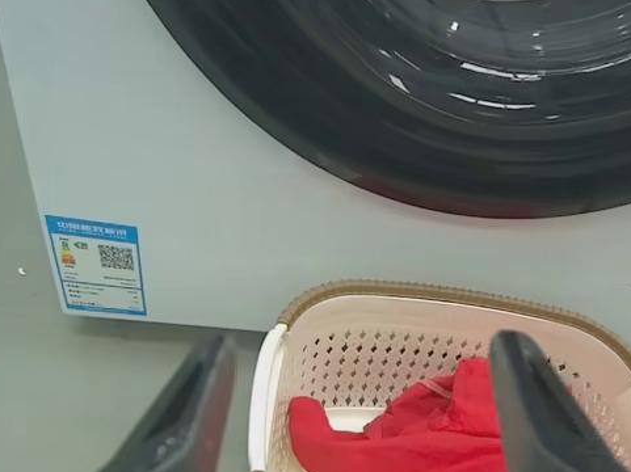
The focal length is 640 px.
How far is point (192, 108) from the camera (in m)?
0.43
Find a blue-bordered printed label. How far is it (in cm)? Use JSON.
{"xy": [96, 247], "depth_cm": 51.5}
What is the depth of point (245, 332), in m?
0.61
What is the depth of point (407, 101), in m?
0.41
